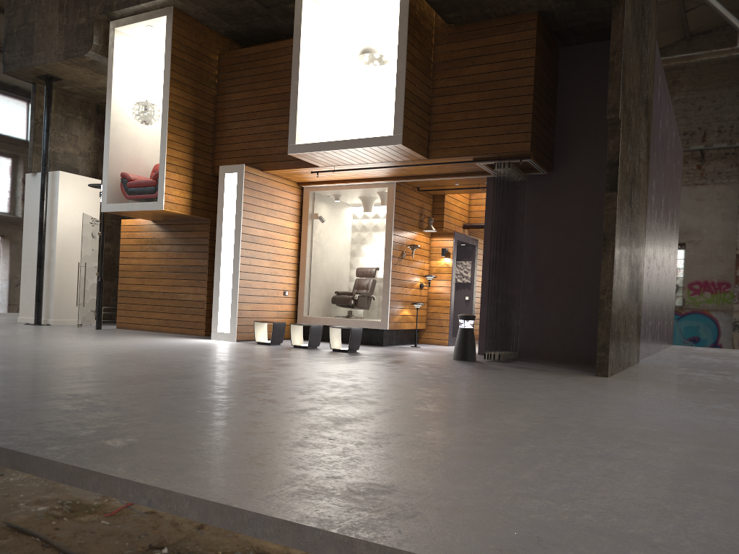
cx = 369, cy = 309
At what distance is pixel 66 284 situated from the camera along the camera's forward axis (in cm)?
1348

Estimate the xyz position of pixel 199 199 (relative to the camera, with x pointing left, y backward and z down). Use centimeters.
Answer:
(314, -1180, -202)

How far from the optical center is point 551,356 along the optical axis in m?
10.3

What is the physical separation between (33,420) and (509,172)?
7.58 metres

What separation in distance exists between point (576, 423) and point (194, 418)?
8.60 ft

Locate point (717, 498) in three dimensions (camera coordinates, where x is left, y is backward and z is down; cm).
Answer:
(-151, -277, 82)

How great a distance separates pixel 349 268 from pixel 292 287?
1.90 metres

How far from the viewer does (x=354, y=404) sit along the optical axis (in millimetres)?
4871

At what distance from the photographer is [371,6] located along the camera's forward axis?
10.4m

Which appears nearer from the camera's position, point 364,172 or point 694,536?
point 694,536

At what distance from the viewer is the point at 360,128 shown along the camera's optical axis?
1142 centimetres

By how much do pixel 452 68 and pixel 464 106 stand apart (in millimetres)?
653

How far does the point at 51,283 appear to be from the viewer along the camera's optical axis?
43.6 feet

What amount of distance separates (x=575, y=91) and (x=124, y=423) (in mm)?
9041

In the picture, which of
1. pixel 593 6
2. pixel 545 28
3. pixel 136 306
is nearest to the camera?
pixel 593 6

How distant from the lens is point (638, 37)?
8.94 meters

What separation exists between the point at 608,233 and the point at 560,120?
3100mm

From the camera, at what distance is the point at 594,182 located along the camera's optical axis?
1006 centimetres

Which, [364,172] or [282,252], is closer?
[364,172]

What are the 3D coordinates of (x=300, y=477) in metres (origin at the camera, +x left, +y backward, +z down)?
(0.30, -2.77, 0.73)

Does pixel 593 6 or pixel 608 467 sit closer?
pixel 608 467

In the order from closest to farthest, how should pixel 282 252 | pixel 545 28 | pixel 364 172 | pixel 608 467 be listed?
pixel 608 467 → pixel 545 28 → pixel 364 172 → pixel 282 252

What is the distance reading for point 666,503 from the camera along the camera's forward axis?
2658 millimetres
